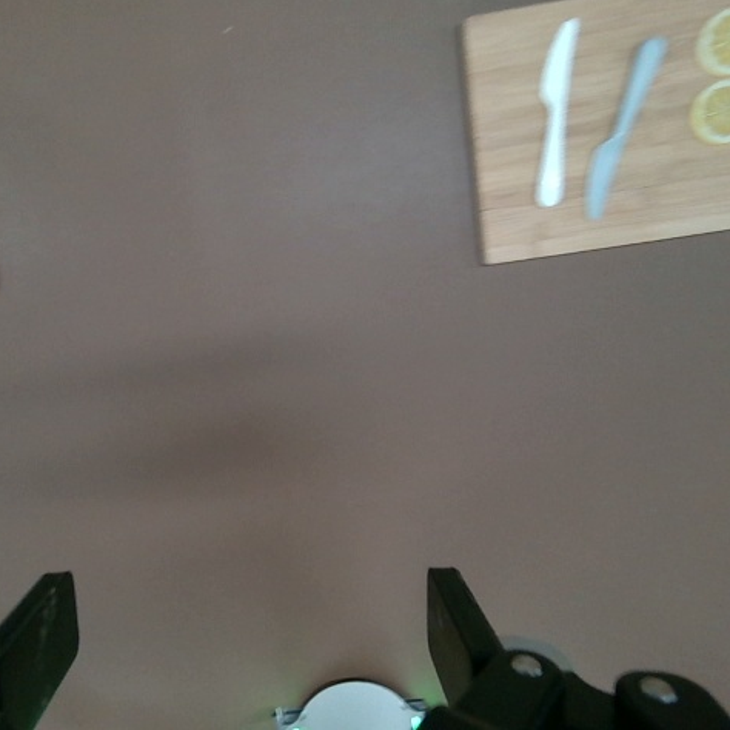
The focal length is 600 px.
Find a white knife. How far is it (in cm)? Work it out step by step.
Location: (556, 74)
Edge pixels: (545, 206), (563, 23)
Size in pixels = sqrt((563 - 545)^2 + (206 - 23)^2) = 184 px
Real size: about 17.2 cm
Distance from the camera = focal length * real size / size in pixels = 600 * 17.2 / 184 = 56.1 cm
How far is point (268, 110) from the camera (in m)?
0.606
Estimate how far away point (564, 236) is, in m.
0.609
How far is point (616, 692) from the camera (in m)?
0.098
